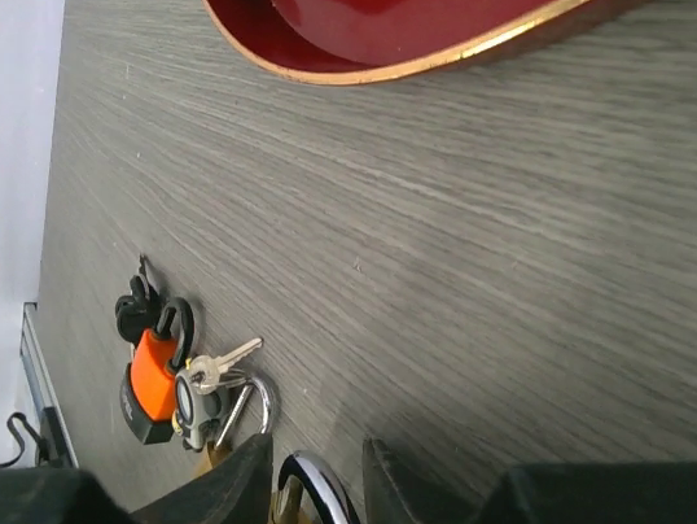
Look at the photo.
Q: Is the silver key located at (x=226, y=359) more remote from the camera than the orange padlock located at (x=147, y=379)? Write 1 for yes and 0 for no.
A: 0
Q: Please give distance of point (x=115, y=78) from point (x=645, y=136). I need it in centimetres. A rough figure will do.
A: 31 centimetres
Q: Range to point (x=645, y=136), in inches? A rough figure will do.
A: 4 inches
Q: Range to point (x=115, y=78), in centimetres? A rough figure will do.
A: 31 centimetres
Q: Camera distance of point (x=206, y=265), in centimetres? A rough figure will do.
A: 24 centimetres
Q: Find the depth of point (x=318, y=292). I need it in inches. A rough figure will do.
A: 7 inches
